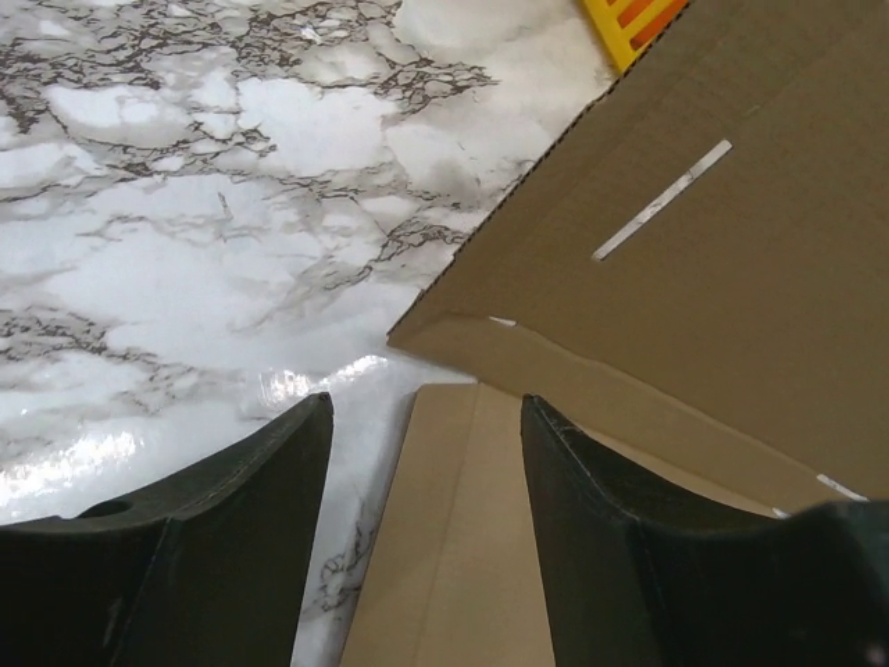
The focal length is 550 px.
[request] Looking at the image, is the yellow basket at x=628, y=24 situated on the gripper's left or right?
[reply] right
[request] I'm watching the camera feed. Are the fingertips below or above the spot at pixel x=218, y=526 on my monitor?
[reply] above
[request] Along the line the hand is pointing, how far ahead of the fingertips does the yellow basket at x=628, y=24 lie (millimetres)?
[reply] 236
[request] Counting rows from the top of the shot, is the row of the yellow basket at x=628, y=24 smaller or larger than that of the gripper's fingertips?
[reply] smaller
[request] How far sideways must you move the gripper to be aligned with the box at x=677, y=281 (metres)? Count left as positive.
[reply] -0.085
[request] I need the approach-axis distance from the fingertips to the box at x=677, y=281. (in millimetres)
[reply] 54
